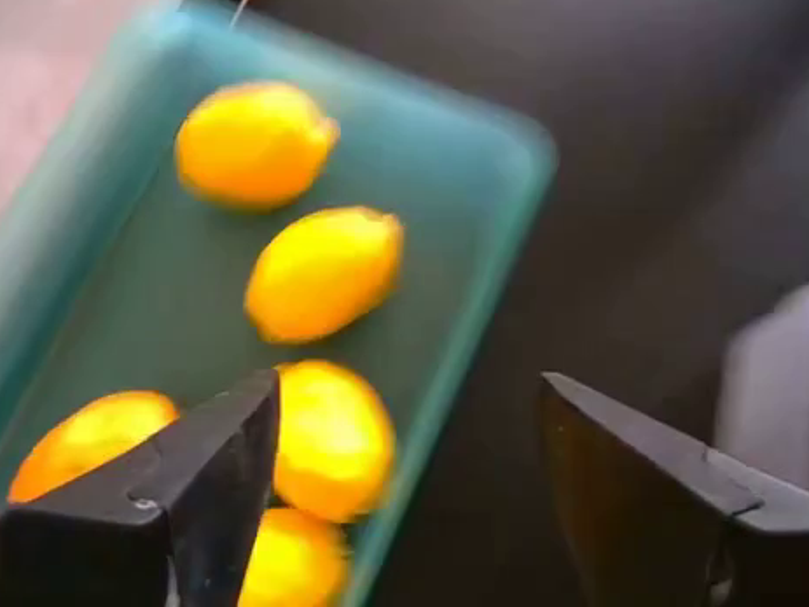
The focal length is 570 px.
<question>If the gripper moves left in the camera's view, relative to the yellow lemon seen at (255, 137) is it heading away from it or toward it?</question>
<answer>toward it</answer>
<question>With pixel x growing to the right, is the gripper's x-coordinate smaller or larger than the yellow lemon's in the camera image?</question>
<answer>larger</answer>
